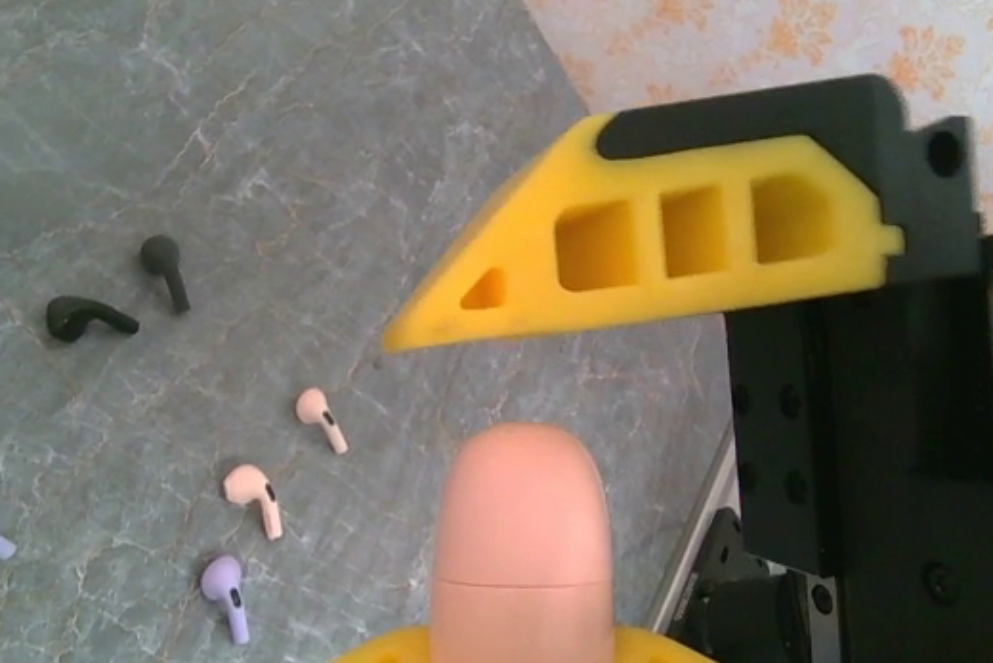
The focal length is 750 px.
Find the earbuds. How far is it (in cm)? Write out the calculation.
Position in the image: (256, 491)
Edges: (228, 472), (279, 518)
Span in the image = √((279 - 228)² + (518 - 472)²) = 69 px
Actual span ≈ 2.7 cm
Distance from the camera = focal length × actual span / span in the image = 750 × 2.7 / 69 = 29.3 cm
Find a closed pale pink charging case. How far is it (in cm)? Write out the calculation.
Position in the image: (522, 528)
Edges: (430, 622), (612, 622)
Span in the image = 612 - 430 = 182 px
Actual span ≈ 1.9 cm
Distance from the camera = focal length × actual span / span in the image = 750 × 1.9 / 182 = 7.8 cm
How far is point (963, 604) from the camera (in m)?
0.110
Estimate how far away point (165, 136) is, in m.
0.329
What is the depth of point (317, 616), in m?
0.311
